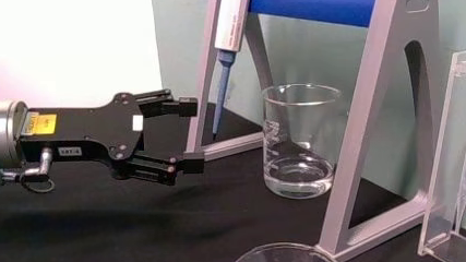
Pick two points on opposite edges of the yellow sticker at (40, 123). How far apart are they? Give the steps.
Actual size ≈ 2.3 cm
Edges: (25, 123), (55, 123)
Apparent size = 55 − 25 = 30 px
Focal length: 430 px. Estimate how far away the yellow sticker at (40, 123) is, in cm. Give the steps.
Distance from the camera = focal length × actual size ÷ apparent size = 430 × 2.3 ÷ 30 = 33.0 cm
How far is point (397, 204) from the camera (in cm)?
49.3
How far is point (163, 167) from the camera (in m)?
0.344
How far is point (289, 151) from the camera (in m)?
0.486
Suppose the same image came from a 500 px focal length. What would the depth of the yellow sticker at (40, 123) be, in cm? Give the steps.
Distance from the camera = focal length × actual size ÷ apparent size = 500 × 2.3 ÷ 30 = 38.3 cm
